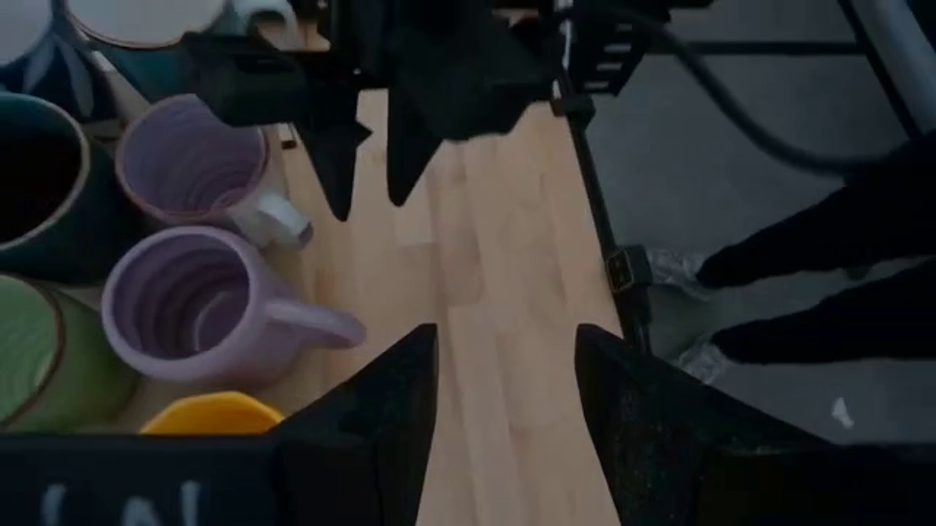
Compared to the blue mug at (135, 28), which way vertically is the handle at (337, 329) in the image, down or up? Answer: down
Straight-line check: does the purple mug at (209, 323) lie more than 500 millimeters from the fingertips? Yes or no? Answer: no
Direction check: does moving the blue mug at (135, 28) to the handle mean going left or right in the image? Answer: right
